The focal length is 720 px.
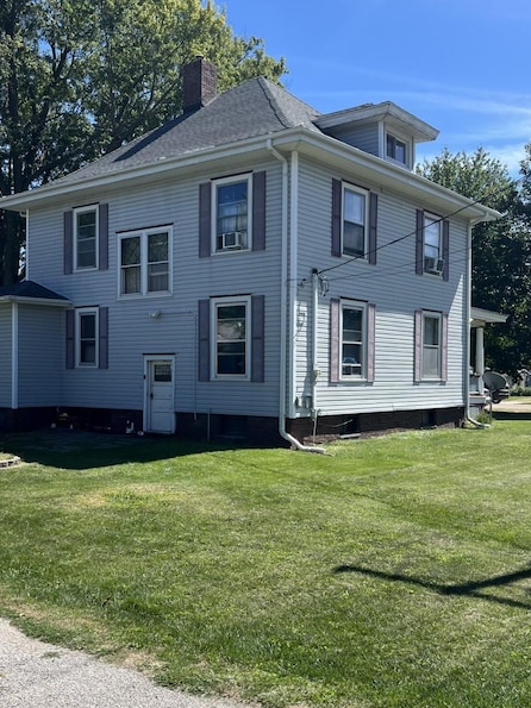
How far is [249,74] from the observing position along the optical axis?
28.5 meters

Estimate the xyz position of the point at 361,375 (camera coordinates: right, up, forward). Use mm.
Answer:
(2098, -473, 15870)

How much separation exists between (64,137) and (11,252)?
439 cm

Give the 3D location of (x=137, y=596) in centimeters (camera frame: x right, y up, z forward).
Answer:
(-90, -170, 503)

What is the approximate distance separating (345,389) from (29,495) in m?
8.12

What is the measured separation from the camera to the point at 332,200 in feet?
49.1

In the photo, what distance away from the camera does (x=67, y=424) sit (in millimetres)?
17655

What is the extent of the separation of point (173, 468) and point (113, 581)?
5.76m

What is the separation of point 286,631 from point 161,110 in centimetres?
2498

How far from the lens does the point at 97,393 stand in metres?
17.2

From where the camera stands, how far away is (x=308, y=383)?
14239 millimetres

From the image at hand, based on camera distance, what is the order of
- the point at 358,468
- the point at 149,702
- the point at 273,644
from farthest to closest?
the point at 358,468, the point at 273,644, the point at 149,702

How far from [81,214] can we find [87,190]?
85cm

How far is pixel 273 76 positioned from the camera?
1166 inches

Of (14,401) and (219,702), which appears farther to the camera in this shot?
(14,401)

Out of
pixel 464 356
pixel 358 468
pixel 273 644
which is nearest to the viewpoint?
pixel 273 644

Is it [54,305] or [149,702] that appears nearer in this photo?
[149,702]

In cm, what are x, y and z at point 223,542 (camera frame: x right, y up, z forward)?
(-39, -173, 660)

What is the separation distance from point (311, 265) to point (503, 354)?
19104mm

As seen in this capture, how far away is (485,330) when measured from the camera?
3141 cm

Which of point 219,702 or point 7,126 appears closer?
point 219,702

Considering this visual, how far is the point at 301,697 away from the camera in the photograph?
3.55m

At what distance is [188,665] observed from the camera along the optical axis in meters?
3.92
